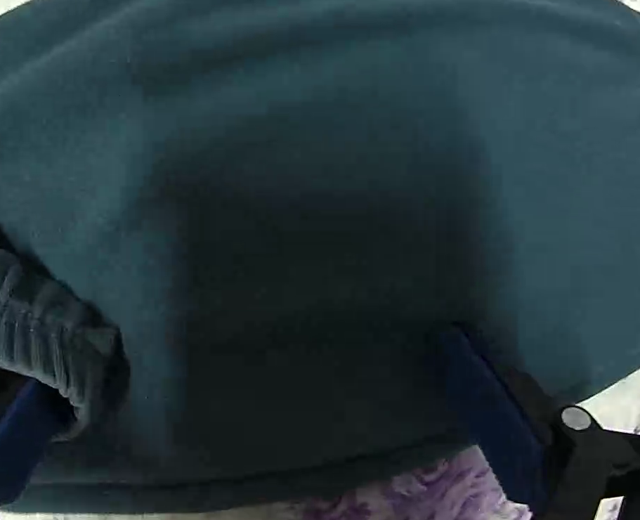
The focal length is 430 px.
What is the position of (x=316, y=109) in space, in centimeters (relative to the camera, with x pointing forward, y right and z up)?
(10.5, 0.0, 3.8)

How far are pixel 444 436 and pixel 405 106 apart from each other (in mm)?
89

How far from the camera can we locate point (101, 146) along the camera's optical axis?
9.6 centimetres

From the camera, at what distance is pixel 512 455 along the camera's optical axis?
0.07 m

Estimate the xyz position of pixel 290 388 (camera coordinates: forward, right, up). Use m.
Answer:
(0.100, -0.006, -0.031)

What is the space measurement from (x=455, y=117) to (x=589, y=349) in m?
0.09

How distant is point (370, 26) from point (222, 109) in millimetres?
48

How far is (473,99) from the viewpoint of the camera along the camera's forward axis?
0.377ft

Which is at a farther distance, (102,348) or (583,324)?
(583,324)

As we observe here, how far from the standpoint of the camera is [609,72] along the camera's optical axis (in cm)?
13.4

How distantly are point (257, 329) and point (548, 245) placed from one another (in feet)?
0.28

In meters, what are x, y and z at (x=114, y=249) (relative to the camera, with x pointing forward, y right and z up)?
(0.095, -0.049, 0.002)

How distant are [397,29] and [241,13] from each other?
0.145ft

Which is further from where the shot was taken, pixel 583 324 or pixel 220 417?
pixel 583 324

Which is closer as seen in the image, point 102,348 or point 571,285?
point 102,348

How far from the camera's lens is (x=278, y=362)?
100 mm

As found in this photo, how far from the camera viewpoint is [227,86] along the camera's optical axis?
0.332 ft

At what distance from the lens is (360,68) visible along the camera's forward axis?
0.350ft

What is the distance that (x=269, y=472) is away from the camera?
0.325 feet

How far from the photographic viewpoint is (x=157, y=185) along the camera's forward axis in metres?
0.10
